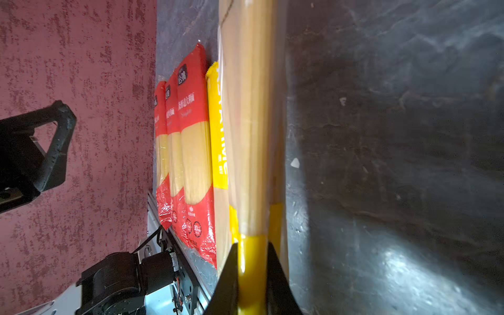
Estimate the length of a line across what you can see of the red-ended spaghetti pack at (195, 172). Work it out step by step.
Actual size ≈ 27.0 cm
Edges: (190, 53), (200, 254)
Apparent size = √((200 − 190)² + (254 − 53)²) = 201 px
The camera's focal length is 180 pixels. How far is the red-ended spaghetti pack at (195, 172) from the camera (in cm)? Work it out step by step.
Depth = focal length × actual size / apparent size = 180 × 27.0 / 201 = 24.2 cm
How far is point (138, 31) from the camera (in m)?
0.52
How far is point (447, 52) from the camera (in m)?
0.09
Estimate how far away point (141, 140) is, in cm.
57.8
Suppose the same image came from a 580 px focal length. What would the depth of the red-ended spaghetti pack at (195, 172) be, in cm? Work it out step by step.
Depth = focal length × actual size / apparent size = 580 × 27.0 / 201 = 77.9 cm
